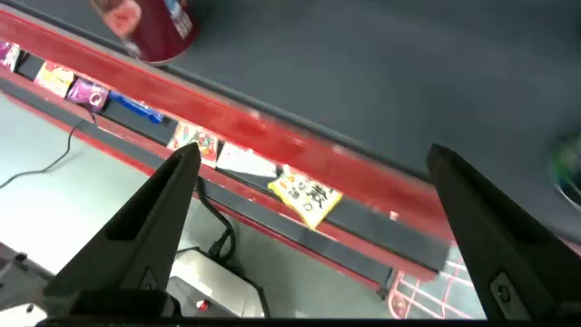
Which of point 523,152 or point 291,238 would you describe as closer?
point 523,152

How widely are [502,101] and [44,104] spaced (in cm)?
155.4

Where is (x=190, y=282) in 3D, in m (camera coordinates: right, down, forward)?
(-0.303, 0.355, 0.919)

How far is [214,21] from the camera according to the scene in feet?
0.85

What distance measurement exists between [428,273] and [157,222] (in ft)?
2.05

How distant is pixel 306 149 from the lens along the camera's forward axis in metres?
0.23

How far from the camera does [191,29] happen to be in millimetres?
238

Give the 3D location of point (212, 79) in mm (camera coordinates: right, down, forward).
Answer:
(-61, -70, 238)

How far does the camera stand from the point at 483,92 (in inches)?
8.78

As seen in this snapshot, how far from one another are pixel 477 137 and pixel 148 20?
0.24 metres

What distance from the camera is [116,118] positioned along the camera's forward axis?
712 mm

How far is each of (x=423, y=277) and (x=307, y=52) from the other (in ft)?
1.80

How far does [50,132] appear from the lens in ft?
4.14

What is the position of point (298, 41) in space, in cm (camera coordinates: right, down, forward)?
(0.8, -10.4, 24.7)

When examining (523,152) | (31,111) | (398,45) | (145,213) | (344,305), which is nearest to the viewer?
(145,213)

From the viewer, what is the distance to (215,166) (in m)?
0.66

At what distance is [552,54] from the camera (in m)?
0.23

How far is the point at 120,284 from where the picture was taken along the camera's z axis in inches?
2.51

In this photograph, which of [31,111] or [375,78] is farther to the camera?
[31,111]

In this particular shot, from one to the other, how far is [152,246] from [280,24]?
228 millimetres

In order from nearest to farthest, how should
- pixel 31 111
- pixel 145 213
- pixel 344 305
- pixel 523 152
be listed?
pixel 145 213
pixel 523 152
pixel 344 305
pixel 31 111

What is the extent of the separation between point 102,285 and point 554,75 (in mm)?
307
